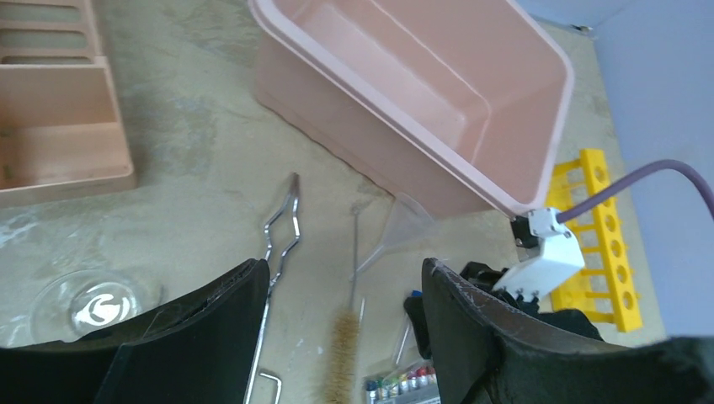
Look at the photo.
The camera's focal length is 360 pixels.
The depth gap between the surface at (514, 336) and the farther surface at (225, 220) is 0.262 m.
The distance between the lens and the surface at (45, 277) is 0.268 m.
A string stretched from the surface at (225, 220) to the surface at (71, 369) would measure 0.299 m.
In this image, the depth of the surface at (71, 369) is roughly 0.048 m.
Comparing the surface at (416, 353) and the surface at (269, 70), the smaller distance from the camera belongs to the surface at (269, 70).
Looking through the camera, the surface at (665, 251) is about 0.627 m away.
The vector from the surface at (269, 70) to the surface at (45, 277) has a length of 0.233 m.
